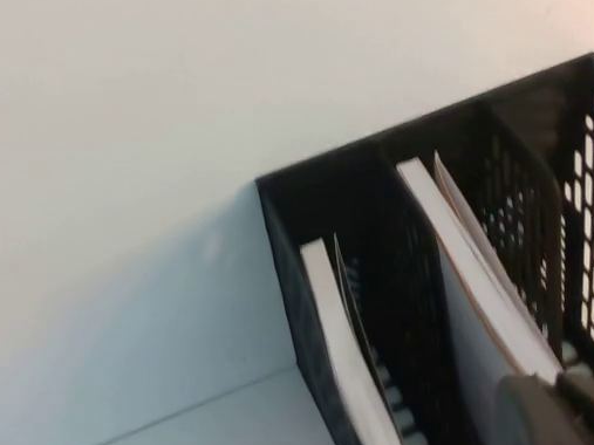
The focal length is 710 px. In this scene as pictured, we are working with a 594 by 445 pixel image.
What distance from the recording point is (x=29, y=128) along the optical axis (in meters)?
0.390

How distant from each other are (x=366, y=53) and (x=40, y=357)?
1.067 ft

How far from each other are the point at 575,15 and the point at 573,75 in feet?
0.138

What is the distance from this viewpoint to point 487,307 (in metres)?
0.433

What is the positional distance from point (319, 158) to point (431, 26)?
0.111 meters

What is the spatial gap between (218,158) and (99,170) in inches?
3.08

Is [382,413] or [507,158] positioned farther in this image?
[507,158]

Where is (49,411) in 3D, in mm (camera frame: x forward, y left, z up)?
(581, 206, -158)

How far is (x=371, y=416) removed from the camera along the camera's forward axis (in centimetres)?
40.0

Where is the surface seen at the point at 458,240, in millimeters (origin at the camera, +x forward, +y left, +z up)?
(454, -102, -12)

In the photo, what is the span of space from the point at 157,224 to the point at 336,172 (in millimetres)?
130

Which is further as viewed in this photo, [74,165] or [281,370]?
[281,370]

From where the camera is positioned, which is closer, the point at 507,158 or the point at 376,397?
the point at 376,397

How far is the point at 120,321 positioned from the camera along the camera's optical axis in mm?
537

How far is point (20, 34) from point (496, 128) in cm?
32.2

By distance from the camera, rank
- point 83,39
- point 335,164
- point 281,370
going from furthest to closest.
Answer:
point 281,370 → point 335,164 → point 83,39

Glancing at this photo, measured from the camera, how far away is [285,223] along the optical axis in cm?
51.8

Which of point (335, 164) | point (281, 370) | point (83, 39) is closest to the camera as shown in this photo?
point (83, 39)

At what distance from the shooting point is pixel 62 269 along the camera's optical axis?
1.552 feet

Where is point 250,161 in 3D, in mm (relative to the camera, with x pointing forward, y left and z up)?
(476, 32, 42)

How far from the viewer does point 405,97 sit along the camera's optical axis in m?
0.493

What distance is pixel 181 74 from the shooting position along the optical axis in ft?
1.338

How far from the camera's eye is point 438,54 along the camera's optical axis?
47.8 centimetres
